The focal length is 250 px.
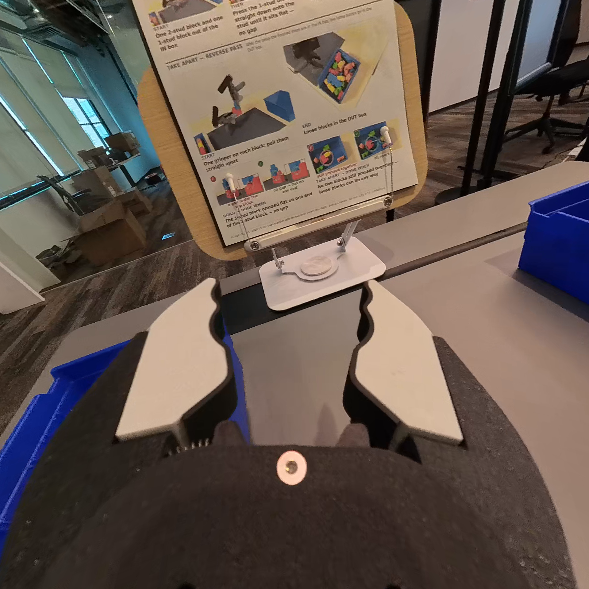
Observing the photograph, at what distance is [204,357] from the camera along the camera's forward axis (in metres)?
0.079

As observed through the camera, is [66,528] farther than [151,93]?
No

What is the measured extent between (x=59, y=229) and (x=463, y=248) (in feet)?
15.809

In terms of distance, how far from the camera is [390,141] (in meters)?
0.318

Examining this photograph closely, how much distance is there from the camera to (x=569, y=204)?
336mm

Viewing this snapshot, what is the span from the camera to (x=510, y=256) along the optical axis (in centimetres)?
40.0

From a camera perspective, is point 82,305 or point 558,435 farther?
point 82,305

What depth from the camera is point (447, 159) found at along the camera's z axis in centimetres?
265.7

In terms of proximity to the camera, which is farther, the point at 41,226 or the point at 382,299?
the point at 41,226

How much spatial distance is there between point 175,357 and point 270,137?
31.8 cm

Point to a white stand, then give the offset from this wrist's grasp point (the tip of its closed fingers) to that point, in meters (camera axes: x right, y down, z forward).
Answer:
(318, 274), offset (0.047, -0.030, 0.323)

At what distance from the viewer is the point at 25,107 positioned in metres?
3.817

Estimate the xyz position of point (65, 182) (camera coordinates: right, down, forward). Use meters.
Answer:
(-3.719, -1.821, 4.013)

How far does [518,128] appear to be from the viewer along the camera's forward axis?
246.1cm

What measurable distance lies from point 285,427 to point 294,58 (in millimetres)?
429

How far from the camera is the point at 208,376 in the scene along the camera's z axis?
7.2 cm

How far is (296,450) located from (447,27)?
5768 mm

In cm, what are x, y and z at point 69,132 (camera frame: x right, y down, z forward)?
(-420.5, -302.6, 461.1)

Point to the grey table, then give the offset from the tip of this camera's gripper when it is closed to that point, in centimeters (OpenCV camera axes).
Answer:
(478, 334), offset (23.2, 5.9, 16.7)
